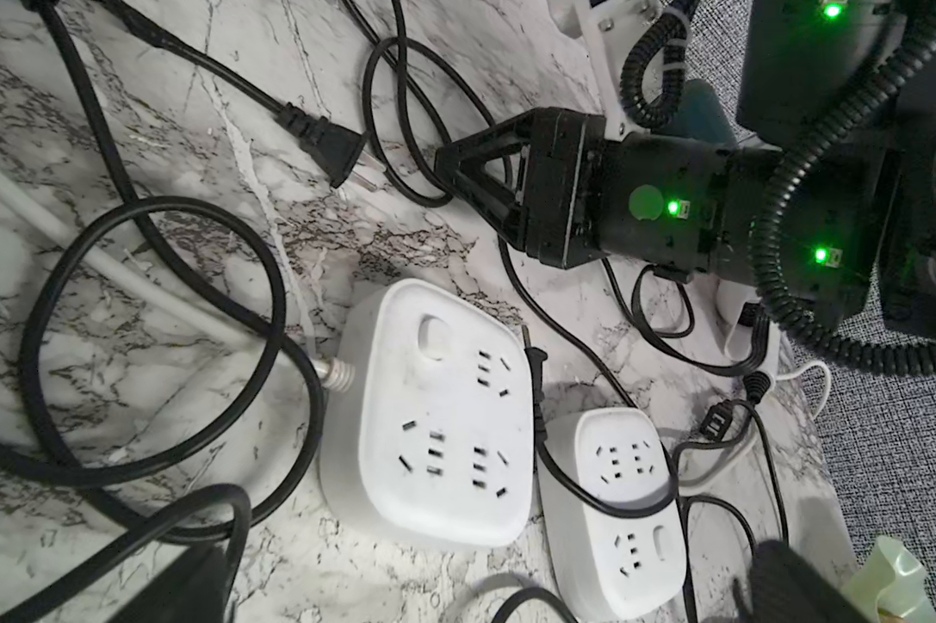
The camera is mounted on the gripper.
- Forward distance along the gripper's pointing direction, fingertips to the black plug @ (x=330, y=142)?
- 19.1 cm.
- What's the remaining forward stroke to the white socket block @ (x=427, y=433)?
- 10.8 cm.
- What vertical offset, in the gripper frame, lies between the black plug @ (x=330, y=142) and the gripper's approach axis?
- Up 0.6 cm.
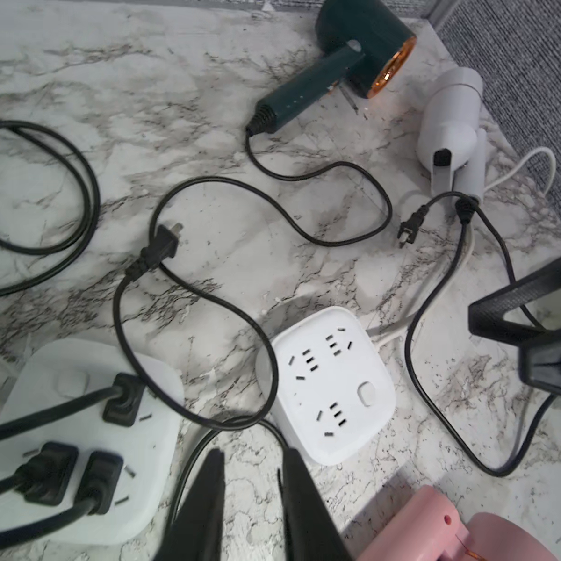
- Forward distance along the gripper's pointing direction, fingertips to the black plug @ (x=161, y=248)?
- 15.9 cm.
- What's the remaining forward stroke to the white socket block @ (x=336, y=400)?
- 11.0 cm.
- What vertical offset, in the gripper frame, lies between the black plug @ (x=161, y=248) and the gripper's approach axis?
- Up 0.6 cm.
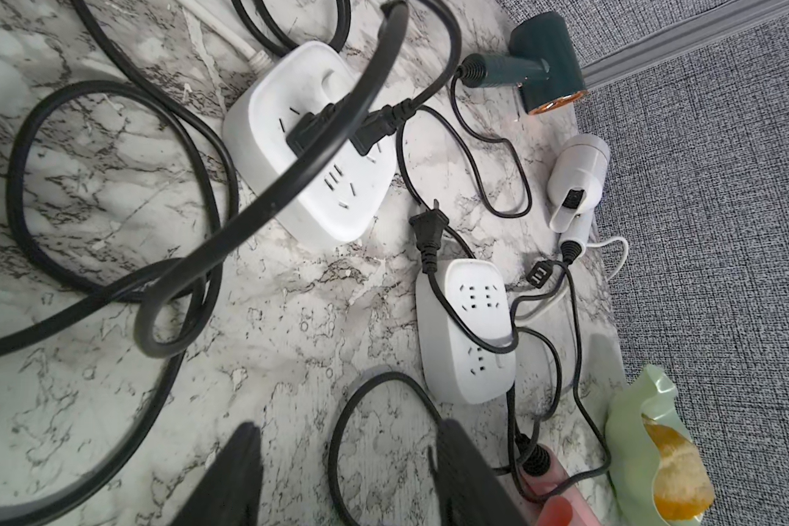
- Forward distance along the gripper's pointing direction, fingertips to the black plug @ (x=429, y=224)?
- 20.2 cm.
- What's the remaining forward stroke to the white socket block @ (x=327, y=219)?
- 12.8 cm.
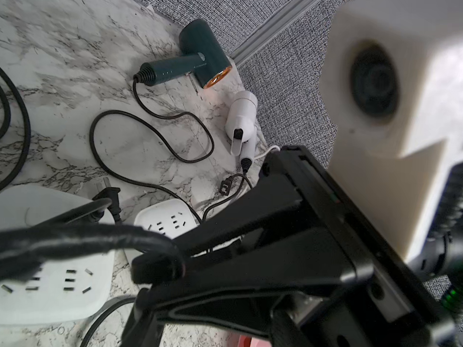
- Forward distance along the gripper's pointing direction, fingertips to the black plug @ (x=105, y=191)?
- 15.5 cm.
